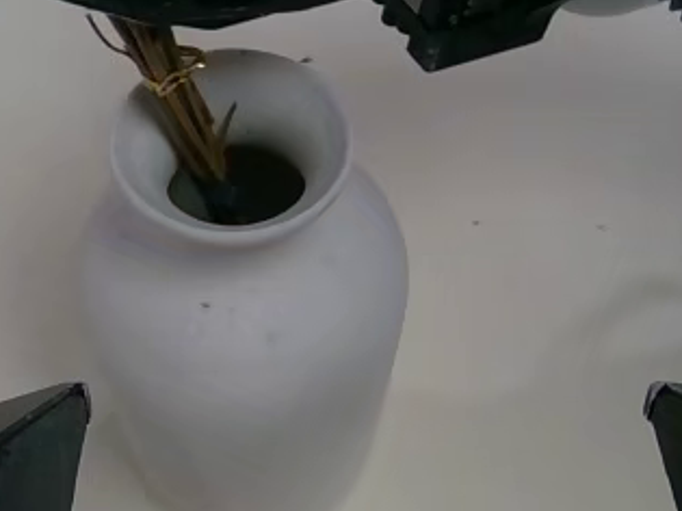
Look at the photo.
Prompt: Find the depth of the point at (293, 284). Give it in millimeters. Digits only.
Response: 171

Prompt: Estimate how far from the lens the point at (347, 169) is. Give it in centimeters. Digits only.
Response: 16

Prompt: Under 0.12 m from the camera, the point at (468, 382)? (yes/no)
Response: No.

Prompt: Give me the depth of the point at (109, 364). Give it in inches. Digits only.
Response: 7

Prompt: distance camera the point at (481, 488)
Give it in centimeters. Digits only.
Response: 27

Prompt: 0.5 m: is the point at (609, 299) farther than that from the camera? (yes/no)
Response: No.

